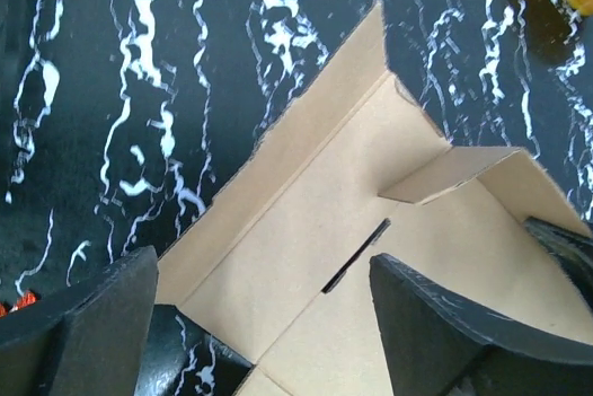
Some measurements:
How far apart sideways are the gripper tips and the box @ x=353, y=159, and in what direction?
Should be 0.049 metres to the right.
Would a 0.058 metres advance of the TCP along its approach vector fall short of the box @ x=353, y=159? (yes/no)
Yes.
